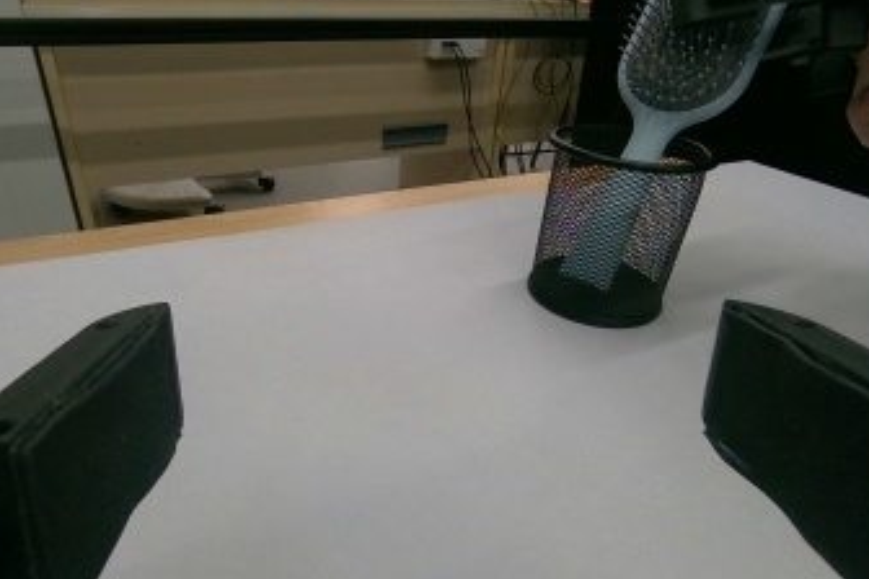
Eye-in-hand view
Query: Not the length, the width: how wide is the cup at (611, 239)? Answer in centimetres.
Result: about 7.6 centimeters
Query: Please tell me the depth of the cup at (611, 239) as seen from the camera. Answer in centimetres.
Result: about 30.8 centimeters
